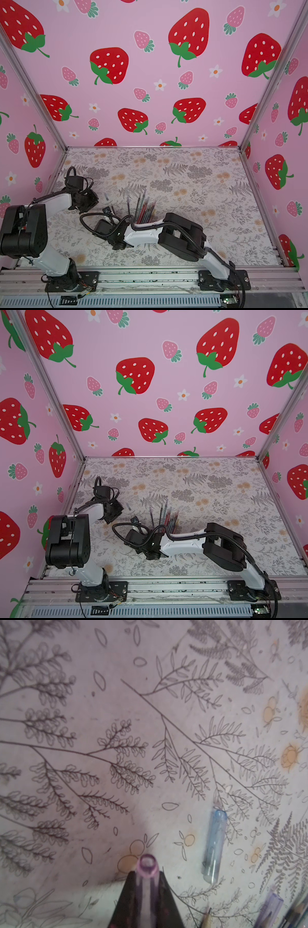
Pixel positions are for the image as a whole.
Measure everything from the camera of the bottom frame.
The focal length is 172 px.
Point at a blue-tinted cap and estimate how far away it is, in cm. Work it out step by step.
Location: (213, 844)
Edges: (208, 883), (220, 810)
Size in the image = sqrt((220 - 208)^2 + (883 - 810)^2) = 74 px
True size: about 5.0 cm
Depth = focal length * true size / size in the image = 172 * 5.0 / 74 = 11.6 cm
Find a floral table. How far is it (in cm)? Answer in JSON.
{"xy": [41, 700], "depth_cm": 6.4}
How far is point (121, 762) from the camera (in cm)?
8.1
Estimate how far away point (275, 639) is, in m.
0.10
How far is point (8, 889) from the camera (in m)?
0.07
